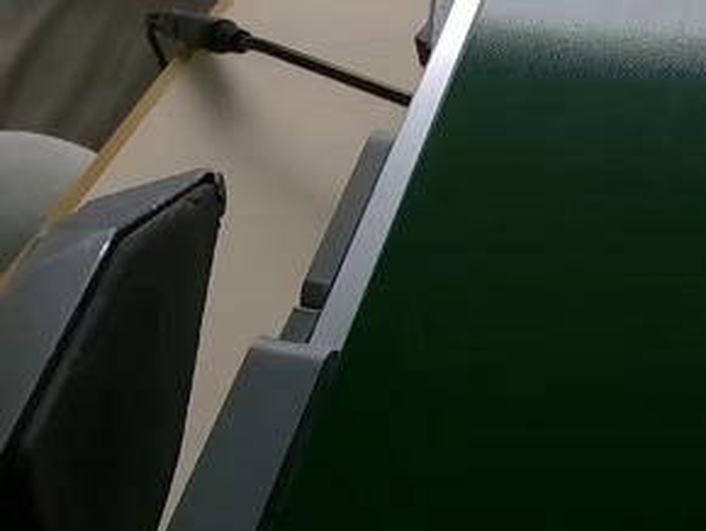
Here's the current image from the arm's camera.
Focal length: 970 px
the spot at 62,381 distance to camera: 0.067 m
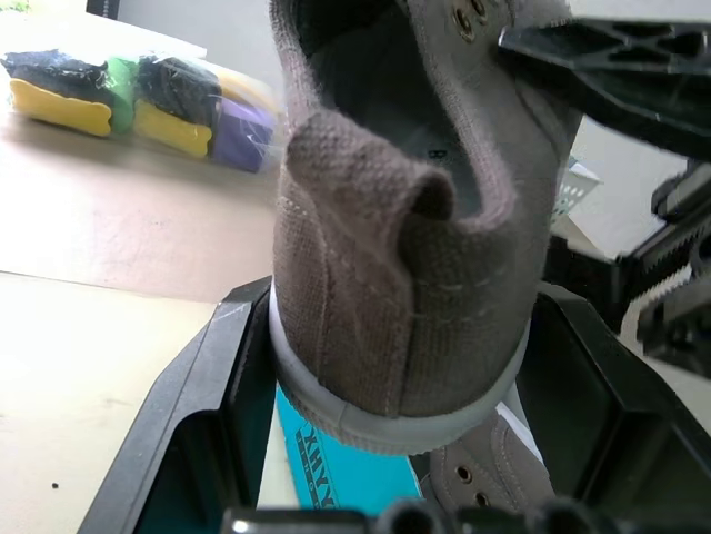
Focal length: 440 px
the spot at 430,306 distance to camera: 0.056 m
